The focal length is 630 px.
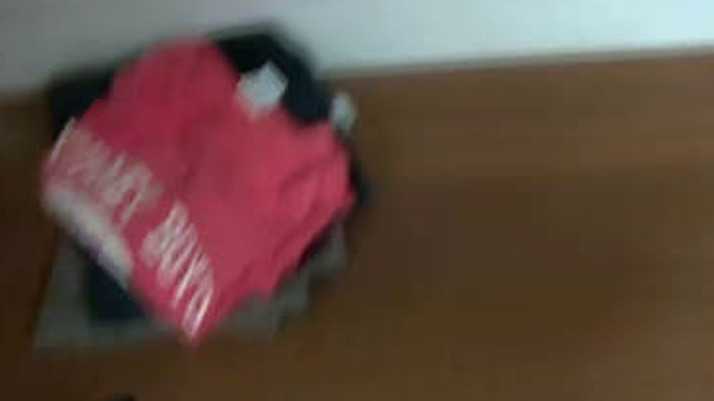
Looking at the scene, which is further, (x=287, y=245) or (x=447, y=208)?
(x=447, y=208)

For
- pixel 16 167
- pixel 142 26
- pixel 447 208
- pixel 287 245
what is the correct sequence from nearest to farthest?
pixel 287 245, pixel 447 208, pixel 142 26, pixel 16 167

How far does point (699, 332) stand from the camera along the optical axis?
534 millimetres

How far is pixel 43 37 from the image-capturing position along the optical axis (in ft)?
2.40

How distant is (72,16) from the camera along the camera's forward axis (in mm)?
699

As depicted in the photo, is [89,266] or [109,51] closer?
[89,266]

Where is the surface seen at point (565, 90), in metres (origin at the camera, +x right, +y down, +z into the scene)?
(0.235, -0.124, 0.679)

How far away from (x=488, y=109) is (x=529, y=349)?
10.61 inches

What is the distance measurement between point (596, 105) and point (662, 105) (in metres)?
0.07

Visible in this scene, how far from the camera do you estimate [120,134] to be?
659mm

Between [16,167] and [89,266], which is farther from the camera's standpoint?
[16,167]

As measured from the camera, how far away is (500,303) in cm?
58.4

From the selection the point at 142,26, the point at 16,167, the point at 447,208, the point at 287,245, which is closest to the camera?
the point at 287,245

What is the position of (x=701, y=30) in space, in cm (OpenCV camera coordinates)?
(38.3, -19.1, 64.9)

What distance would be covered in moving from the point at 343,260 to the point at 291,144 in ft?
0.40

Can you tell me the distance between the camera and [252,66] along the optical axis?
2.212 ft

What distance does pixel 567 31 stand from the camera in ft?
2.19

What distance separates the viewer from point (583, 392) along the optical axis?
0.53m

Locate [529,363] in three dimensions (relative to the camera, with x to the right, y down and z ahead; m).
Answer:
(0.157, 0.148, 0.554)

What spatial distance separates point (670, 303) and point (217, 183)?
43.4 centimetres

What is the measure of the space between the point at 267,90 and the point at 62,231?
269mm

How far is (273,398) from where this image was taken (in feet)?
1.93

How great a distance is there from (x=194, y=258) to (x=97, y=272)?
0.10m
